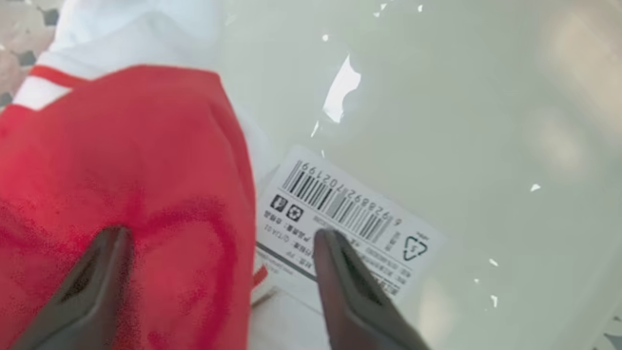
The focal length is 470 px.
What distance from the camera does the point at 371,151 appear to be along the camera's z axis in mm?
180

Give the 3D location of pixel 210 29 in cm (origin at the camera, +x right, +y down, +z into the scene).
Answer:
(-3.1, -4.5, 14.4)

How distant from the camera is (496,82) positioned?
0.611 ft

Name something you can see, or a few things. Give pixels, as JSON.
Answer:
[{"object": "paper label", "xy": [345, 218]}, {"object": "clothing", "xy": [132, 176]}]

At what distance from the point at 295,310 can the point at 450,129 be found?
0.285 ft

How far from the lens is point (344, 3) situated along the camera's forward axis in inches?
6.77

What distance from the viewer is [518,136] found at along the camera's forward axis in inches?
7.51

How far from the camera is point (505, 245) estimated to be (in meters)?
0.194

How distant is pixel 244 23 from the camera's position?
6.37 inches

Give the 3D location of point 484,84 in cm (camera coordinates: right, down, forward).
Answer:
(6.0, -3.2, 18.5)

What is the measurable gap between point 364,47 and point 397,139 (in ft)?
0.114

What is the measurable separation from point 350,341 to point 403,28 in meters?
0.123

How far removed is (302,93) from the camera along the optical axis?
0.564ft

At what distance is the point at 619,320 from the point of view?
7.27 inches

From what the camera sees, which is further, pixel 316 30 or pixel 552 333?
pixel 552 333

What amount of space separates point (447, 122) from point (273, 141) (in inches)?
2.50

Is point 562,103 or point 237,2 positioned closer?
point 237,2
